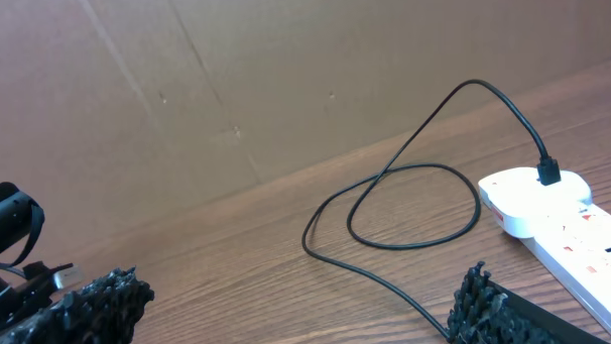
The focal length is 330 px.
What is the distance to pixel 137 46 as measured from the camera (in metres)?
0.565

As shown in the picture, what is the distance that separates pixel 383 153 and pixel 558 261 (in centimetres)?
33.3

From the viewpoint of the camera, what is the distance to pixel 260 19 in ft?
1.772

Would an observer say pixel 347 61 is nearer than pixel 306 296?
No

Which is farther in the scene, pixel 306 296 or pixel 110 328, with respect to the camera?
pixel 306 296

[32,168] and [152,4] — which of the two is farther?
[32,168]

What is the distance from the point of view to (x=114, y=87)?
1.954ft

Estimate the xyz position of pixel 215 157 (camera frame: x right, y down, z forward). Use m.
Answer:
(-0.179, -0.028, 0.649)

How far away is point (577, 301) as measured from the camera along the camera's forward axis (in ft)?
0.783

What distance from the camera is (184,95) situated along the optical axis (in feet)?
1.961

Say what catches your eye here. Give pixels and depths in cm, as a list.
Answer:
- socket [557,216]: 26.8 cm

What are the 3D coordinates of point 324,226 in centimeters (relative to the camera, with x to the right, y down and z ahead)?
(2.5, 7.4, 44.7)

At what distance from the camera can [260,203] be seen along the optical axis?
58.6 cm

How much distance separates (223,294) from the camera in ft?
1.337

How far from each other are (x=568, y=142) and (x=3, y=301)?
66.2 cm

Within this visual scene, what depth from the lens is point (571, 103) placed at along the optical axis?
473mm

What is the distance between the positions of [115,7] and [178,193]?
357 millimetres

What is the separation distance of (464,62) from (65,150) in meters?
0.779
